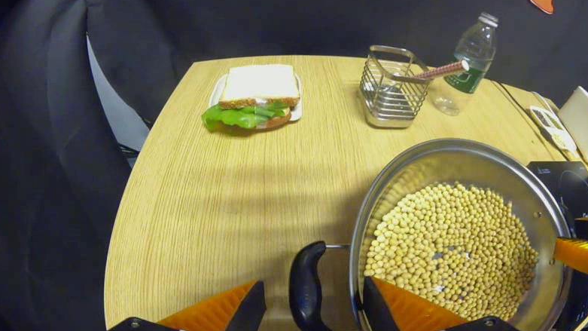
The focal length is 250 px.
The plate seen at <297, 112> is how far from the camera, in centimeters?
34.9 cm
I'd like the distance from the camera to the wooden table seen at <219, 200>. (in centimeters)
27.3 cm
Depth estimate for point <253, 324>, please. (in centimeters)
10.5 cm
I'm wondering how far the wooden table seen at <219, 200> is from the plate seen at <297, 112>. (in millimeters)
181 mm
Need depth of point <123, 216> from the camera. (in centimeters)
25.6 cm
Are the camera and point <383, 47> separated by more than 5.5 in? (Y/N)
Y
